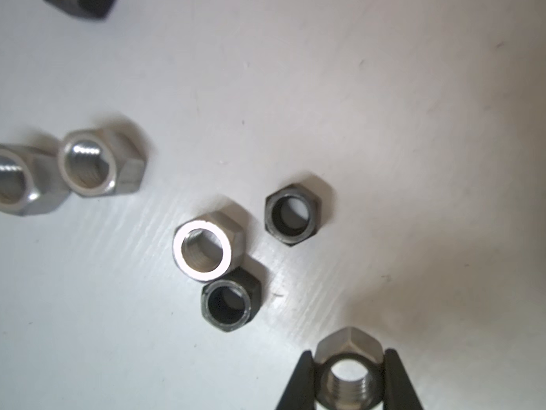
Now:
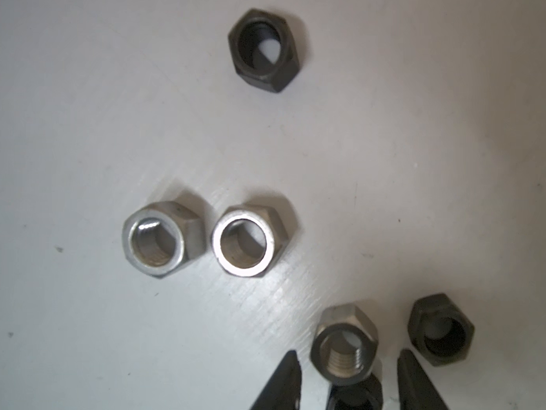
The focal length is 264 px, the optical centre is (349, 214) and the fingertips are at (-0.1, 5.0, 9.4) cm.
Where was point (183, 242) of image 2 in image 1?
[32, 175]
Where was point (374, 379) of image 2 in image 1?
[241, 270]
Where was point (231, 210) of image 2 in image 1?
[70, 136]
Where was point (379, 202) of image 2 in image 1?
[219, 107]
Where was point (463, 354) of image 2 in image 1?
[312, 229]
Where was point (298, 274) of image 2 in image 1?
[161, 192]
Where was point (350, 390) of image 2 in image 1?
[219, 284]
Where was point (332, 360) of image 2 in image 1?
[200, 261]
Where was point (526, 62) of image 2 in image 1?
out of view
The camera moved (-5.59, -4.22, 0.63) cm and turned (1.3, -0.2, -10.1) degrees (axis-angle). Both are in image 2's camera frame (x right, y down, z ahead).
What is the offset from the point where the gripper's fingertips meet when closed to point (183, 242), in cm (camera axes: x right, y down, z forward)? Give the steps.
Same point in image 1: (32, 175)
Lens distortion: small
Corrected for the turn = (32, 175) rotated by (-1.3, 0.2, 10.1) degrees = (47, 127)
Parallax in x = 47 − 183 = -136 px
Pixels from centre = 47 − 349 = -302 px
Depth = (focal length × move right − pixels from centre × move ahead) / parallax = (264 × (-5.59) − (-302) × 0.63) / (-136) = (-1475.76 − (-190.26)) / (-136) = -1285.5 / (-136) = 9.5 cm
Right of the camera = (x − centre x) × depth / focal length = (183 − 349) × 9.5 / 264 = -6.0 cm
Down from the camera = (y − centre y) × depth / focal length = (242 − 214) × 9.5 / 264 = 1.0 cm
Offset = (right, down, depth) − fingertips = (-6.0, 1.0, 9.5) − (-0.1, 5.0, 9.4) = (-5.9, -4.0, 0.1) cm
Would closing now pinch that exact spot? no
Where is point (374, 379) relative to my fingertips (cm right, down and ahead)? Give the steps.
Same point in image 1: (241, 270)
Lens distortion: small
Corrected for the turn = (241, 270) rotated by (-1.3, 0.2, 10.1) degrees = (233, 256)
Parallax in x = 233 − 374 = -141 px
Pixels from centre = 233 − 349 = -116 px
Depth = (focal length × move right − pixels from centre × move ahead) / parallax = (264 × (-5.59) − (-116) × 0.63) / (-141) = (-1475.76 − (-73.08)) / (-141) = -1402.68 / (-141) = 9.9 cm
Right of the camera ≈ 0.9 cm
Down from the camera ≈ 5.7 cm
Offset = (right, down, depth) − fingertips = (0.9, 5.7, 9.9) − (-0.1, 5.0, 9.4) = (1.0, 0.7, 0.5) cm
Would closing now pinch that exact spot? yes
